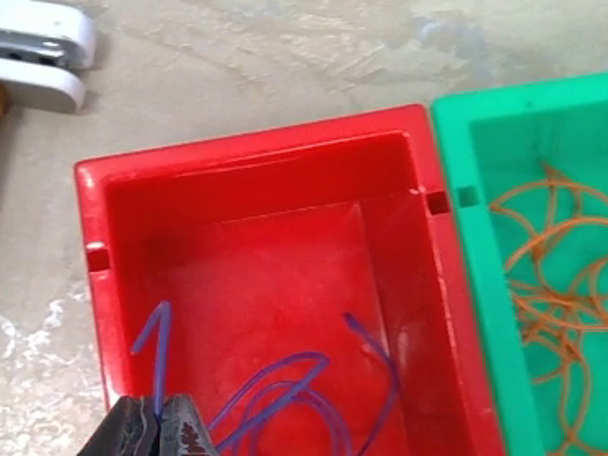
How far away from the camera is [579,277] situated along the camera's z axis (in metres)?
0.314

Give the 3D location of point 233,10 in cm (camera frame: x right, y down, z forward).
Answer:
(-3.4, -10.0, 33.3)

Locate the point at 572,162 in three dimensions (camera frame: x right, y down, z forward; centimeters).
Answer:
(10.9, -2.6, 31.3)

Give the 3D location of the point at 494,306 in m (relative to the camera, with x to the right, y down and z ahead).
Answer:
(0.059, 0.025, 0.231)

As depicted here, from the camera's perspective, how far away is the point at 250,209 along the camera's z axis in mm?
289

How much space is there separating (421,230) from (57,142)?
16.8 centimetres

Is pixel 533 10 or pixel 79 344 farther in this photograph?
pixel 533 10

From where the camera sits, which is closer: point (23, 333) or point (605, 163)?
point (23, 333)

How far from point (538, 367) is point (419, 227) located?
0.103 metres

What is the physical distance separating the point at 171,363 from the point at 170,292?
3.1 centimetres

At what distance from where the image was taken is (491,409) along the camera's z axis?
8.84 inches

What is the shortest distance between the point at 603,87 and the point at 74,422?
0.234m

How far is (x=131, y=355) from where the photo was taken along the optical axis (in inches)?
8.72

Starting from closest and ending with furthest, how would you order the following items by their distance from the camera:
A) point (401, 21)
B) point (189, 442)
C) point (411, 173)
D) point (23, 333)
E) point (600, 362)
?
point (189, 442) → point (411, 173) → point (23, 333) → point (600, 362) → point (401, 21)

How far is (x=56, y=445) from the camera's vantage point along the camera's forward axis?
0.278 m

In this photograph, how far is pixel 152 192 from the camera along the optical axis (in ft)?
0.793

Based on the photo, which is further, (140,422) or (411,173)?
(411,173)

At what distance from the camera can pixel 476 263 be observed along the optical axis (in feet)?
0.767

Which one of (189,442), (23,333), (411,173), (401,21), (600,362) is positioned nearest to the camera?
(189,442)

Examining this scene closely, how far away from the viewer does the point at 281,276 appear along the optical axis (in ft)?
0.996

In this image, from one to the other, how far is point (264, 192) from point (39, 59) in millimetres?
119

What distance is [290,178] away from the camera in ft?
0.861

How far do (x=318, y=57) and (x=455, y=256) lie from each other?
137mm
